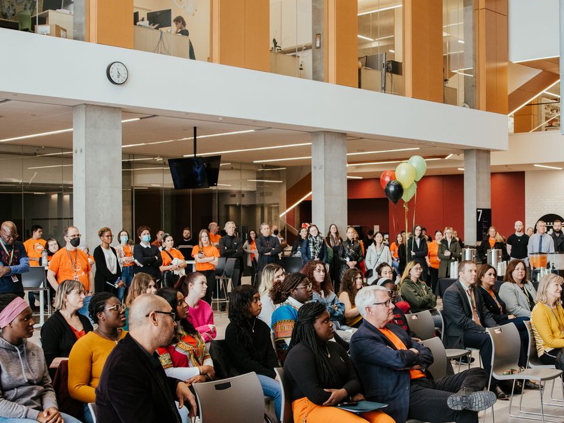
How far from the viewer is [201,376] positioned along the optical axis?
18.7 ft

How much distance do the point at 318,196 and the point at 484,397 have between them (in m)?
13.5

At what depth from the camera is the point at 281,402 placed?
17.0 ft

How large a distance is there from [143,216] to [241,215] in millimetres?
4039

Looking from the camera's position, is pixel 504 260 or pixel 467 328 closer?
pixel 467 328

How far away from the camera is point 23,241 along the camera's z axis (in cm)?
2010

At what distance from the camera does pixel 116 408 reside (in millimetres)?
3723

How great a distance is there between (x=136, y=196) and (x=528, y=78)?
41.5 ft

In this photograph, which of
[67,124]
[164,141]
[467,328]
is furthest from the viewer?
[164,141]

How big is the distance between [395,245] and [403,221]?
14966 millimetres

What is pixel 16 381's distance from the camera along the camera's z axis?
4841 millimetres

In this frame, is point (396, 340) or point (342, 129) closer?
point (396, 340)

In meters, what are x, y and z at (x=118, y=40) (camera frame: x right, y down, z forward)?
(-2.77, -2.91, 14.39)

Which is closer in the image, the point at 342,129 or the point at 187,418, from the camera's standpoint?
the point at 187,418

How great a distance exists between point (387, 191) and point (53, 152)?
910 centimetres

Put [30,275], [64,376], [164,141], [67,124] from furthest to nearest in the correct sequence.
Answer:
[164,141], [67,124], [30,275], [64,376]

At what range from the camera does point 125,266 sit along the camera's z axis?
46.5ft

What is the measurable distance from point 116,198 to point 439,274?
7664 mm

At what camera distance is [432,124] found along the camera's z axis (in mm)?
20408

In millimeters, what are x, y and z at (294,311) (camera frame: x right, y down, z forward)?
(113, 859, 6993)

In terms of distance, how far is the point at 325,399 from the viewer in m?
4.83

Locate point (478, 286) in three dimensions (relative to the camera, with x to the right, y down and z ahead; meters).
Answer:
(2.04, 0.78, 8.31)

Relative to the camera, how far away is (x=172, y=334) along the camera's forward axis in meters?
4.09
